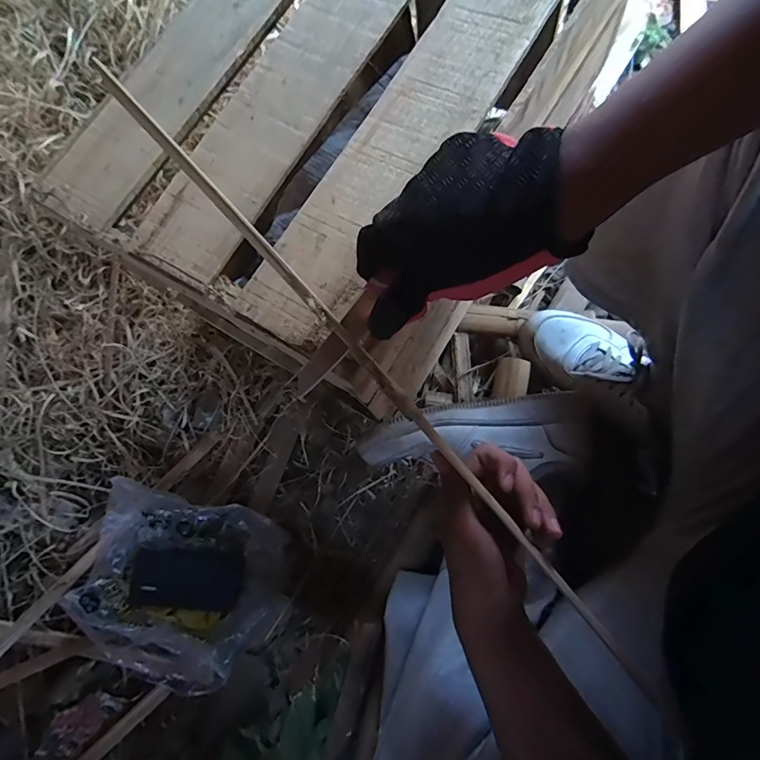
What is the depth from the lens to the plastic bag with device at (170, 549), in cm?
64.3
